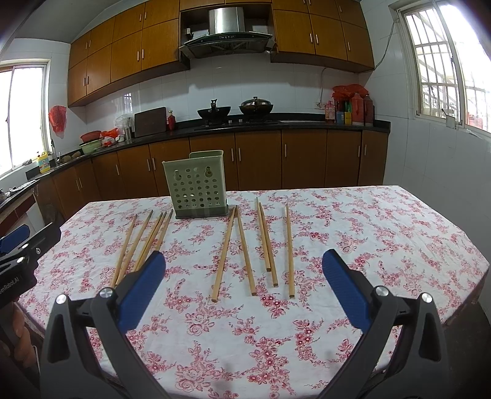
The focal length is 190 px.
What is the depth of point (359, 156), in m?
1.51
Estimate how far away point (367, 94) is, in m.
1.52
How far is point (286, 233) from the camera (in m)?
0.36
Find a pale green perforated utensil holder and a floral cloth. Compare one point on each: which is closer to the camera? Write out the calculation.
Pale green perforated utensil holder: pixel (196, 179), depth: about 39.3 cm
Floral cloth: pixel (273, 345), depth: about 16.3 cm
Compare the depths: 16.3 < 39.3
Answer: floral cloth
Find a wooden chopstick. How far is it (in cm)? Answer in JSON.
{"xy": [230, 220], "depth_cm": 40.4}
